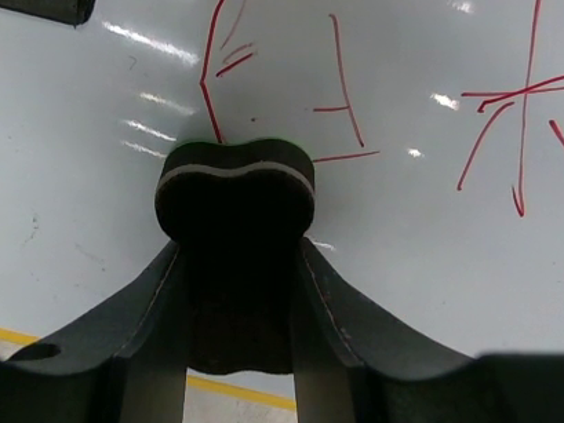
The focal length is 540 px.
I want to know how far the black bone-shaped eraser at <239, 197> is from the camera. Roughly is fine. Write numbers in words.
Answer: Thirteen centimetres
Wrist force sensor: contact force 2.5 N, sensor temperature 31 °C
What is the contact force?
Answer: The contact force is 2.5 N.
In this picture, how far from the camera is the spot at <269, 108>? Roughly is fine. Write numbers in words.
Answer: Fourteen centimetres
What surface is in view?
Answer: It is a shiny whiteboard with red marker strokes on it.
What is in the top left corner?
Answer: Part of a black, block-like object
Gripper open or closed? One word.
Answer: Closed
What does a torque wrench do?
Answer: It tightens a bolt or nut to a chosen torque.
